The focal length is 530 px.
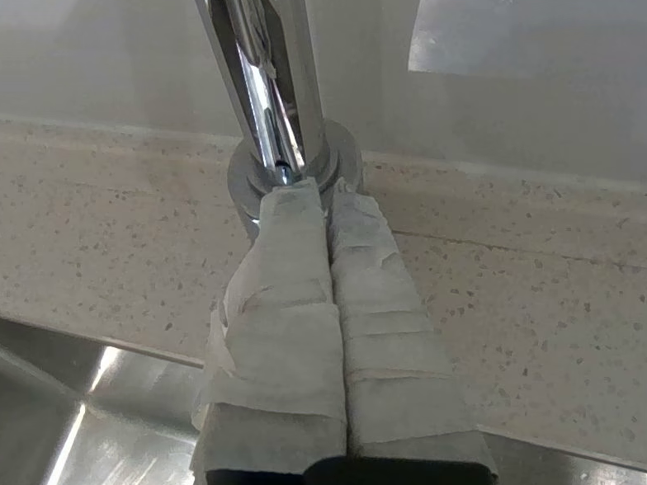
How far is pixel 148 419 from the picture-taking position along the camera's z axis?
0.43 m

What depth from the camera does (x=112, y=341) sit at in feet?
0.90

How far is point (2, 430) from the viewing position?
385 millimetres

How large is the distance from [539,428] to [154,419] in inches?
12.27

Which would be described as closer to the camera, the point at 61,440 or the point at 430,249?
the point at 430,249

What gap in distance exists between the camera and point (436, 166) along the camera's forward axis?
0.26 metres

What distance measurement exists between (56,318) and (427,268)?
20.1 centimetres

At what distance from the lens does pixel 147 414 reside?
0.43m

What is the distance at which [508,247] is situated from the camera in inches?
10.63

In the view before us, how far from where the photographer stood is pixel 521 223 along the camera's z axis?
0.26m

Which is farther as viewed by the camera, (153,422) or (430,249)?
(153,422)

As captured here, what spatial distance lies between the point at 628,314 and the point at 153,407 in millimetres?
344

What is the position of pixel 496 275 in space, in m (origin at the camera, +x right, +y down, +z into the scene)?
(0.083, 0.016, 0.267)

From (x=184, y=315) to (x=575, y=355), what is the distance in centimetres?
18.7

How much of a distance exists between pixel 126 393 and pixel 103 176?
21.0 cm

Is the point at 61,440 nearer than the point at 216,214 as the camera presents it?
No

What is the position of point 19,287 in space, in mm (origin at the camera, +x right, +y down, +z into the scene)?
(-175, 26, 288)

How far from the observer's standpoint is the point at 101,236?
29.7 cm

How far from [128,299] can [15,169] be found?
0.12m

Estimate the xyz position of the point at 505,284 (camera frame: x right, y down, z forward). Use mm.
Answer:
(86, 20, 265)

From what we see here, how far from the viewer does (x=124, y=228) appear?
29.7cm
